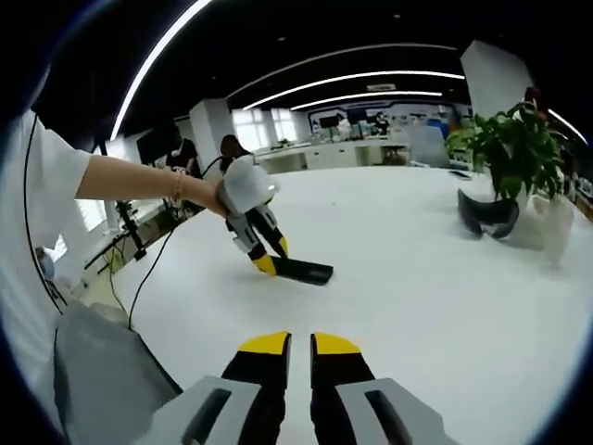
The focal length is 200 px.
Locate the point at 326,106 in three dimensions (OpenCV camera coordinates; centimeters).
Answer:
(80.6, -362.9, 449.7)

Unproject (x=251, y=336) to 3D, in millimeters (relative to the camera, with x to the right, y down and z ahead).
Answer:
(-64, 139, 243)

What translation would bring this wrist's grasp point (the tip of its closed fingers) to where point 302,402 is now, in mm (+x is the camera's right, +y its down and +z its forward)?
(-6, 118, 23)

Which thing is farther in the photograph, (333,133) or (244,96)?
(333,133)

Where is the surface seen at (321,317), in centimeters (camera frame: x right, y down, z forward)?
(3.2, 11.1, 25.3)

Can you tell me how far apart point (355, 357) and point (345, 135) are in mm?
5426

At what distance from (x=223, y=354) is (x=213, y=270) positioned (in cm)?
22.9

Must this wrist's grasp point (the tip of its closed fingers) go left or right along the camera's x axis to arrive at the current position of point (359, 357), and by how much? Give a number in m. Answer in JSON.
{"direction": "right", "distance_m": 0.018}

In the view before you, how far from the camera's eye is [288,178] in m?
1.078

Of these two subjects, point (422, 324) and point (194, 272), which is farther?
point (194, 272)

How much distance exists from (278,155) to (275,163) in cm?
30.9

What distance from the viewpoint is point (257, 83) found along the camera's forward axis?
3.126 m

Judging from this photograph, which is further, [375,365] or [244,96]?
[244,96]

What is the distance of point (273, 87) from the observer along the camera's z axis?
3.495m

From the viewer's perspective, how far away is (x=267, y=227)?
1.150 ft

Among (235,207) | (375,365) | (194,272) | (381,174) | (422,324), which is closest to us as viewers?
(375,365)

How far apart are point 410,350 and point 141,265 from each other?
766 millimetres

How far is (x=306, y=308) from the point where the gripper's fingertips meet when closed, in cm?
15.3

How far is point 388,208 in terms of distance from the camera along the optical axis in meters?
0.500

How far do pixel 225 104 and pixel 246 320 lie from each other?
14.312ft

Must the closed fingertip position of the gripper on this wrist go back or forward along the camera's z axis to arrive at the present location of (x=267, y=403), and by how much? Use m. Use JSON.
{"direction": "back", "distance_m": 0.079}

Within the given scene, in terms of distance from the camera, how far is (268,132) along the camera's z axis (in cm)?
460.1

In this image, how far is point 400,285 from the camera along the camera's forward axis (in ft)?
0.868

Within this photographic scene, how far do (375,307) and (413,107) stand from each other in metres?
5.525

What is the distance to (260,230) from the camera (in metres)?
0.355

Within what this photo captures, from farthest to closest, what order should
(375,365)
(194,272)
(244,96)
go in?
1. (244,96)
2. (194,272)
3. (375,365)

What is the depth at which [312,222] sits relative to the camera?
0.519m
